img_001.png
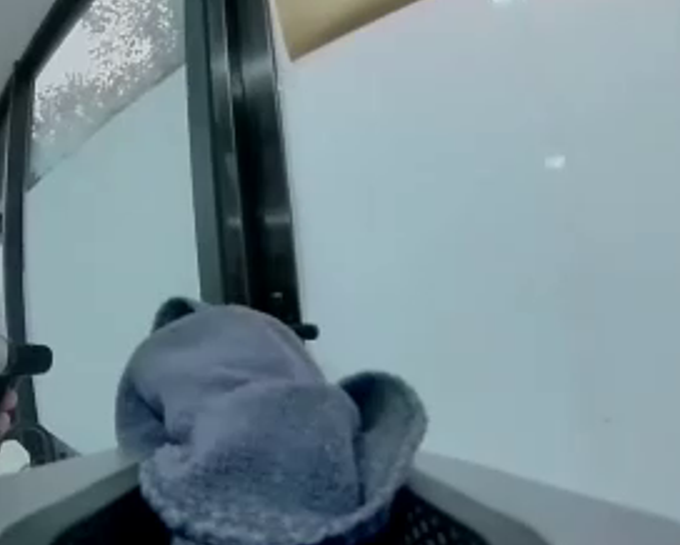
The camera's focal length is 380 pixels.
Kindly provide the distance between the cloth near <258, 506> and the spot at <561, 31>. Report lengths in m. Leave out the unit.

0.577

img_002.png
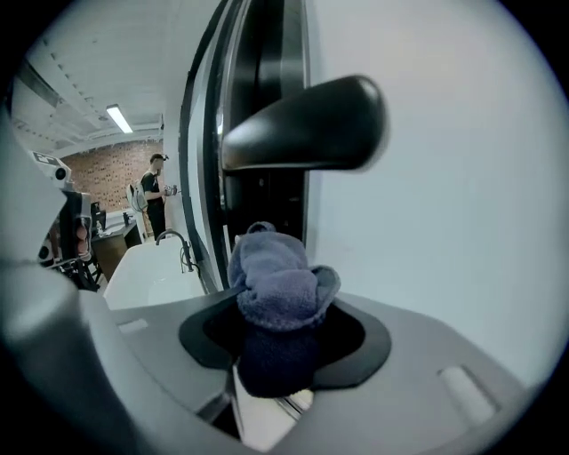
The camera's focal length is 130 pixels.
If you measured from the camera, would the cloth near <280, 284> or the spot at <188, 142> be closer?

cloth near <280, 284>

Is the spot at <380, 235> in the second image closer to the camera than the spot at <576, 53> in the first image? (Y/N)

Y.

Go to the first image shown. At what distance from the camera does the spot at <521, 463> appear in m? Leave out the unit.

0.450

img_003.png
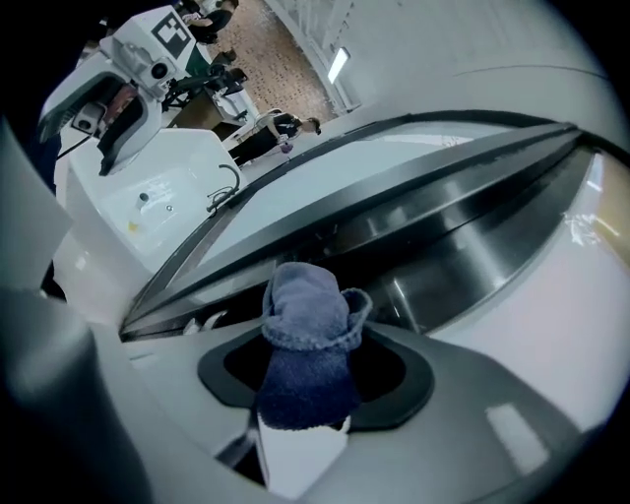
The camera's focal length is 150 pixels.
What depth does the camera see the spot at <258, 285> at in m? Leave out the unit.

0.146

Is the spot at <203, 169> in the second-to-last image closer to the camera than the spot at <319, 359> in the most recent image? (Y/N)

N.

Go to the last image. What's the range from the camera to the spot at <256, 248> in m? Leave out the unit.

0.180

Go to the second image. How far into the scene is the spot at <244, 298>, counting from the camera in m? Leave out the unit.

0.080

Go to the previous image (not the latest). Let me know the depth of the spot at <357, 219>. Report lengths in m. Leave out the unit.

0.084

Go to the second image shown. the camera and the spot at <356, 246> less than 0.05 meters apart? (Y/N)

N.

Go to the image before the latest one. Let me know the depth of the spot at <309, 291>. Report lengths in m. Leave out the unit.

0.081

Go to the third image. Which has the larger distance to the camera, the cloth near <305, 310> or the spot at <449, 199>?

spot at <449, 199>

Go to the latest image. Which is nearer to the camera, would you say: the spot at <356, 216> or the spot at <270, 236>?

spot at <356, 216>

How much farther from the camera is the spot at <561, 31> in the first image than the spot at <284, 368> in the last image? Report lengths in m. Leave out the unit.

0.347

